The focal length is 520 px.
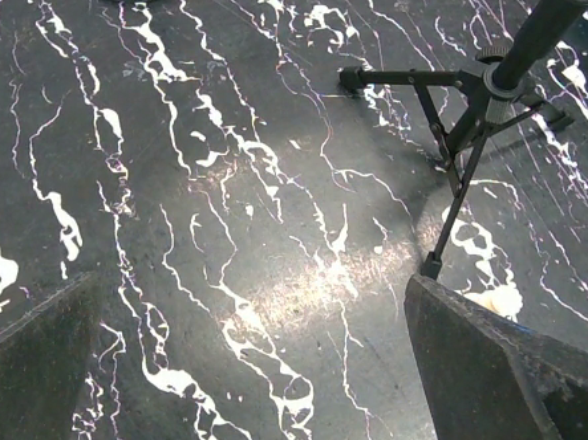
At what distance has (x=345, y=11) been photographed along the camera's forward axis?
0.415 metres

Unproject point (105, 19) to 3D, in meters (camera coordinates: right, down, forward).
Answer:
(-0.149, -0.159, 0.401)

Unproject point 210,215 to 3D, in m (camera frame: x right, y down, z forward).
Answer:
(-0.057, -0.003, 0.353)

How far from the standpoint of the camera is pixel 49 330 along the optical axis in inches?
4.32

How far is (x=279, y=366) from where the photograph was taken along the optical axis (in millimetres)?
324

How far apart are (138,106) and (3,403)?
1.039 ft

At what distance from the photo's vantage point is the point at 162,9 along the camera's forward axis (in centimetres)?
40.7

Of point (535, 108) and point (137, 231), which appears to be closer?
point (137, 231)

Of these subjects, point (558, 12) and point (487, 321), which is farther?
point (558, 12)

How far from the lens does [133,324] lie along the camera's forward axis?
12.84 inches

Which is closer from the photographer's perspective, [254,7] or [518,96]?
[518,96]

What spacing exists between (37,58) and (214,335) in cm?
25.3

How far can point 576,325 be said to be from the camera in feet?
1.129

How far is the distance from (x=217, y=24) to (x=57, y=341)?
34.2cm

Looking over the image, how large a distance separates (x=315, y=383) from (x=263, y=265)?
82mm

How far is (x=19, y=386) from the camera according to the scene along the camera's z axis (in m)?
0.096

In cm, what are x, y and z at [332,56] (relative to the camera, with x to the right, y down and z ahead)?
(2.9, -12.5, 40.1)

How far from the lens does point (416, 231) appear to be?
359 millimetres

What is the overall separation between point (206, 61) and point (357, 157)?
0.447 ft

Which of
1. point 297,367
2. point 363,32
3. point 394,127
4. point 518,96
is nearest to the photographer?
point 518,96

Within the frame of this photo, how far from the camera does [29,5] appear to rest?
0.401 metres

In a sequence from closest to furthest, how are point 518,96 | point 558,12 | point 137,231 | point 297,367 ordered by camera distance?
point 558,12, point 518,96, point 297,367, point 137,231
